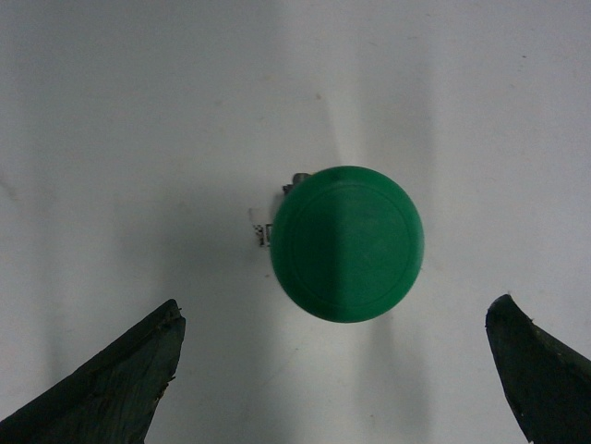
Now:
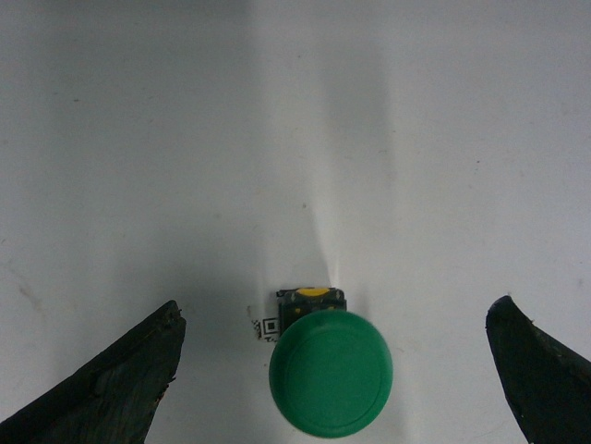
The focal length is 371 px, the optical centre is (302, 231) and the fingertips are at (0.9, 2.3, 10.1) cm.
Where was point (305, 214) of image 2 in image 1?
[318, 107]
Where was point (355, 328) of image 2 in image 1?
[380, 188]
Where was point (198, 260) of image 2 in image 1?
[194, 154]
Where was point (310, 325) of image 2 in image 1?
[322, 181]
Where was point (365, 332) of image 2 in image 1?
[393, 193]
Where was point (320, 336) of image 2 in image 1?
[337, 191]
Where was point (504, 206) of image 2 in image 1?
[550, 111]
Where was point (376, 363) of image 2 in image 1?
[405, 233]
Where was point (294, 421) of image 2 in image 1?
[298, 295]
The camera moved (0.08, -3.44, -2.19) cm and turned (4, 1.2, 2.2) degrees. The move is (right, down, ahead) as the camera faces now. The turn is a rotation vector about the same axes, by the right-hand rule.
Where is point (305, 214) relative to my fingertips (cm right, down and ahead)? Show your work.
In image 1: (318, 107)
Lens distortion: small
With the camera's turn undone = (318, 107) rotated by (-4, -1.2, -2.2) degrees = (306, 135)
Shift in y = 135 - 214 = -79 px
Pixels from centre = 135 - 231 = -96 px
Depth = (focal length · move down - pixels from centre · move ahead) / shift = (371 · (-3.44) - (-96) · (-2.19)) / (-79) = (-1276.24 - 210.24) / (-79) = -1486.48 / (-79) = 18.8 cm
Right of the camera = (x - centre x) · depth / focal length = (305 - 302) · 18.8 / 371 = 0.2 cm
Down from the camera = (y - centre y) · depth / focal length = (214 - 231) · 18.8 / 371 = -0.9 cm
Offset = (right, down, depth) - fingertips = (0.2, -0.9, 18.8) - (0.9, 2.3, 10.1) = (-0.7, -3.2, 8.7) cm
Would the fingertips close on that exact spot? no
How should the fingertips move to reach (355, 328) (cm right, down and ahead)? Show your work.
In image 1: (380, 188)
Lens distortion: small
With the camera's turn undone = (380, 188) rotated by (-4, -1.2, -2.2) degrees = (370, 211)
Shift in y = 211 - 328 = -117 px
Pixels from centre = 211 - 231 = -20 px
Depth = (focal length · move down - pixels from centre · move ahead) / shift = (371 · (-3.44) - (-20) · (-2.19)) / (-117) = (-1276.24 - 43.8) / (-117) = -1320.04 / (-117) = 11.3 cm
Right of the camera = (x - centre x) · depth / focal length = (355 - 302) · 11.3 / 371 = 1.6 cm
Down from the camera = (y - centre y) · depth / focal length = (328 - 231) · 11.3 / 371 = 3.0 cm
Offset = (right, down, depth) - fingertips = (1.6, 3.0, 11.3) - (0.9, 2.3, 10.1) = (0.7, 0.7, 1.2) cm
Would the fingertips close on that exact spot? maybe
